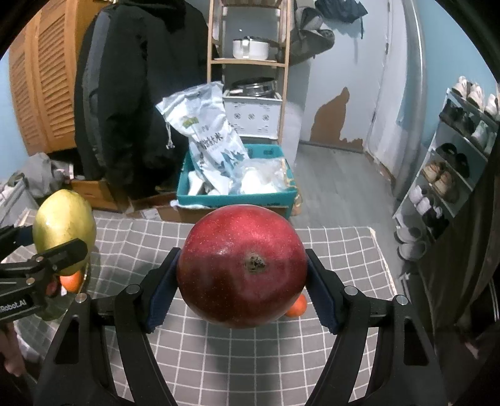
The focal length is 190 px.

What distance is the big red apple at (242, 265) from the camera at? Maybe 7.4 centimetres.
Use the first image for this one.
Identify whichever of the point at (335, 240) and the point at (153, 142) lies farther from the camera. The point at (153, 142) sits farther back.
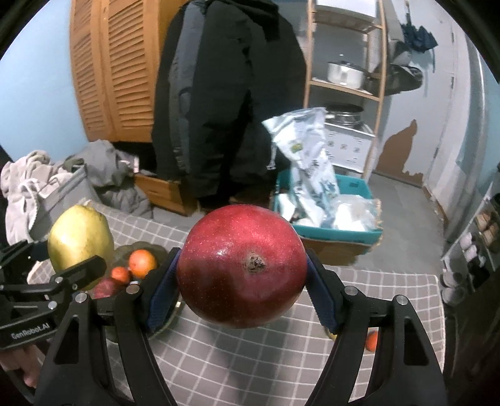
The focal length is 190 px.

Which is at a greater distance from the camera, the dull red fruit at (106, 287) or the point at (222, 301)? The dull red fruit at (106, 287) is more distant.
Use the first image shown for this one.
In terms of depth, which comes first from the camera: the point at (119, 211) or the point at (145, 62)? The nearer one is the point at (145, 62).
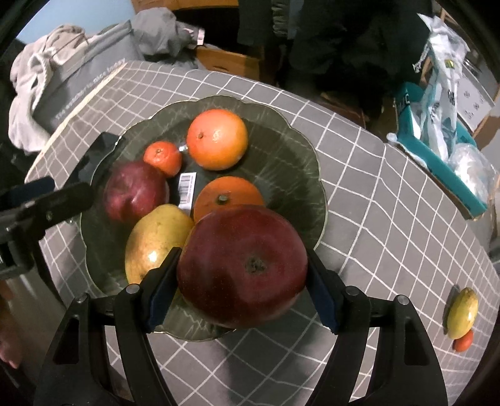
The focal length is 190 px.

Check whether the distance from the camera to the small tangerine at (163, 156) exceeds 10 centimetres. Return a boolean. true
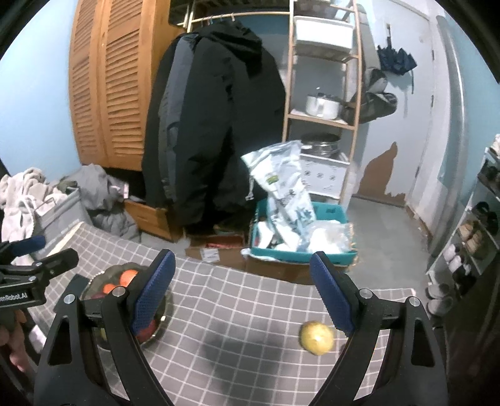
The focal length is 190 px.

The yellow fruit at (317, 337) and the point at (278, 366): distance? Around 9.6 centimetres.
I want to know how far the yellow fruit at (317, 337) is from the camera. The yellow fruit at (317, 337) sits about 27.8 centimetres away.
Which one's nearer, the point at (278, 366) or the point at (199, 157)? The point at (278, 366) is closer.
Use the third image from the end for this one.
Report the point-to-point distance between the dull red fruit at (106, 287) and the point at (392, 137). About 184.9 centimetres apart.
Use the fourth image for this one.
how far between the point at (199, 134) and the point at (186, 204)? Just about 24.6 centimetres.
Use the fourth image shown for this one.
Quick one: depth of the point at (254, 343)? The point at (254, 343) sits about 31.3 centimetres away.
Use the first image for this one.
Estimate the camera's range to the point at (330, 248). About 37.8 centimetres from the camera.
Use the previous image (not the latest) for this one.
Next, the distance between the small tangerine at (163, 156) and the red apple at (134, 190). approx 5.5 centimetres
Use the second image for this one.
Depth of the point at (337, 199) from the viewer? About 52.6 centimetres from the camera.
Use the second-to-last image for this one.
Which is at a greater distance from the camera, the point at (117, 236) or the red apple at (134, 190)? The point at (117, 236) is the more distant one.
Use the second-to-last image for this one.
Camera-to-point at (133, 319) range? It's about 5.4 centimetres away.
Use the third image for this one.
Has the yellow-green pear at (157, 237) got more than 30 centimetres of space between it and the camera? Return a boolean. false
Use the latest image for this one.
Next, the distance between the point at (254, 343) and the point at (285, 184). My estimate is 49.7 centimetres.
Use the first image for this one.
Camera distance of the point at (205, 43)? 60.9 centimetres or so.
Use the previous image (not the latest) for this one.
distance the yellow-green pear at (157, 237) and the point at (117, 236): They're about 10.4 centimetres apart.
